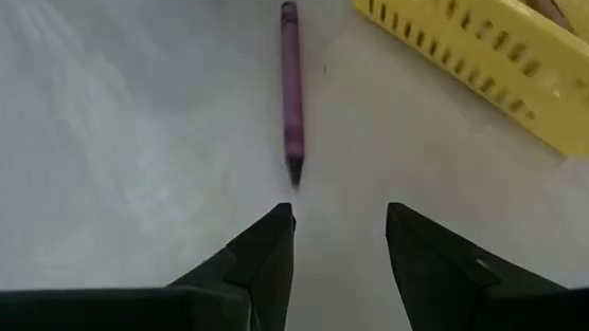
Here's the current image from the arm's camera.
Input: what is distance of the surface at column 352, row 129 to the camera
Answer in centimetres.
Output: 14.7 cm
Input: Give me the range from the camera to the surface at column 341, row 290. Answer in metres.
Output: 0.123 m
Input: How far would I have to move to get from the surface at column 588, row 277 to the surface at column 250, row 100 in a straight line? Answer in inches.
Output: 5.9 in
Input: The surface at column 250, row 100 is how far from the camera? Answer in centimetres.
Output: 15.4 cm
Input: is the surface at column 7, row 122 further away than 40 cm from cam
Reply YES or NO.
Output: NO
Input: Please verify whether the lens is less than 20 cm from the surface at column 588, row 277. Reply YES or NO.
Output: YES
